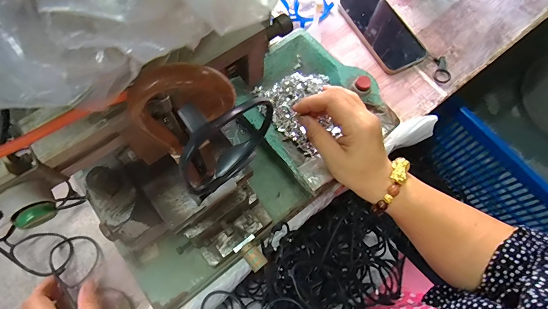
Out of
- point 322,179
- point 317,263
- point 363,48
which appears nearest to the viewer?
point 322,179

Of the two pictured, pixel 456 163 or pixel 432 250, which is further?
pixel 456 163

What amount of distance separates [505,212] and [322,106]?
36.43 inches

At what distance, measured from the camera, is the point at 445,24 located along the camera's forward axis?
551 millimetres

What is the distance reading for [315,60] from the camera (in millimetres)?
436

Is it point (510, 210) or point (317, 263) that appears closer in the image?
point (317, 263)

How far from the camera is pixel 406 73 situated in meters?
0.512

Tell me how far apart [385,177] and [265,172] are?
139 millimetres

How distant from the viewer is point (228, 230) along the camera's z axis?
11.86 inches

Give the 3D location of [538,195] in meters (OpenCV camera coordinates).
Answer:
(0.665, 0.105, 0.835)

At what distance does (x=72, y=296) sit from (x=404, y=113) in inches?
19.50

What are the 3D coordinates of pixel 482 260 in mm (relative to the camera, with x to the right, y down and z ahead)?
(209, 106, 330)

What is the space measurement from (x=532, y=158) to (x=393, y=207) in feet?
4.286

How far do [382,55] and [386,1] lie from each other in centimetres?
11.0

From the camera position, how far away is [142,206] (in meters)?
0.235

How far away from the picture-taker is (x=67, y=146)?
0.523ft

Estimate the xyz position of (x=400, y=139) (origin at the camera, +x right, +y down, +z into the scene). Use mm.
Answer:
(182, -21, 471)

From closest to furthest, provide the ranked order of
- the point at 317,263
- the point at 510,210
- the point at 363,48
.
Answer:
the point at 317,263
the point at 363,48
the point at 510,210

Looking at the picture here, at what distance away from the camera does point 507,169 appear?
0.861 metres

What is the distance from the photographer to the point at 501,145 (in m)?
0.834

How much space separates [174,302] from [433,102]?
451 mm

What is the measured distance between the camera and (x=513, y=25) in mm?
557

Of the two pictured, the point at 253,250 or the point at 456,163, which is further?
the point at 456,163
